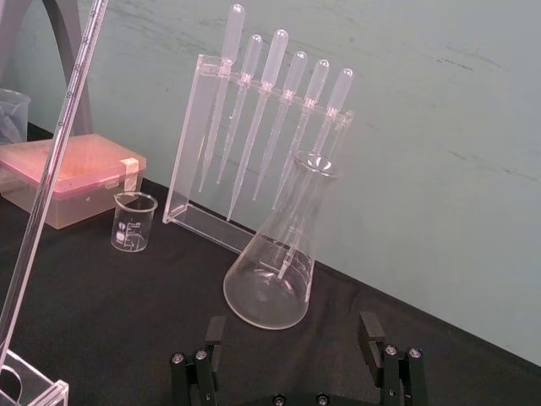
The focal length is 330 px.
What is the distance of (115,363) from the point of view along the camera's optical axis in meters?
0.229

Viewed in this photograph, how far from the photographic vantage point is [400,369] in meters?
0.145

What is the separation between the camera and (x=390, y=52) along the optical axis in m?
0.549

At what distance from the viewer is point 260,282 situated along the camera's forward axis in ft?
1.006

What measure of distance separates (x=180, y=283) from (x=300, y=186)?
0.493 feet

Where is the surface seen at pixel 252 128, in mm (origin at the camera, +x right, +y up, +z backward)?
(-22, 84, -349)

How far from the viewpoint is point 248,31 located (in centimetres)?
61.4

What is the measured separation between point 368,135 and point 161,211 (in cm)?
39.0

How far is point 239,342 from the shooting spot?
27.9 cm

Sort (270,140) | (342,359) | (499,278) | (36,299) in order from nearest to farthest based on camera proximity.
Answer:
(36,299) → (342,359) → (270,140) → (499,278)

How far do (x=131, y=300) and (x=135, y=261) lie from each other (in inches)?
2.01

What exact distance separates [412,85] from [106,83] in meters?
0.648

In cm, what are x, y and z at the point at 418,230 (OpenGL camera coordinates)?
(27.3, -4.2, -62.5)

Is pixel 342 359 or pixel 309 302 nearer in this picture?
pixel 342 359

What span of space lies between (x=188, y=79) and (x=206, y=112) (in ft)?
1.229

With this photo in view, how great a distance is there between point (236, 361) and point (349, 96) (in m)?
0.488

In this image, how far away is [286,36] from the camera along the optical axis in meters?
0.307

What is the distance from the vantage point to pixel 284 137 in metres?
0.649

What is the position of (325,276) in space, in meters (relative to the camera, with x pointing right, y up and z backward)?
(0.063, -0.082, -0.403)

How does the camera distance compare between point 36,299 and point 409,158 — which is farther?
point 409,158

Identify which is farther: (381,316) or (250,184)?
(250,184)

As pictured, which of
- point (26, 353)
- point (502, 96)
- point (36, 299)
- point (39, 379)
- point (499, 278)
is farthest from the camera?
point (499, 278)

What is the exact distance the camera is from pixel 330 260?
2.312ft
